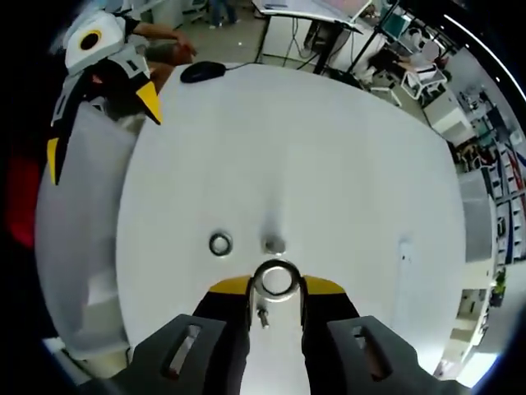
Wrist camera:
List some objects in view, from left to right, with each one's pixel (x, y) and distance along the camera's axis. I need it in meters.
1. black computer mouse: [198, 72]; 0.294 m
2. small metal bolt: [262, 314]; 0.219 m
3. small metal bolt: [272, 244]; 0.253 m

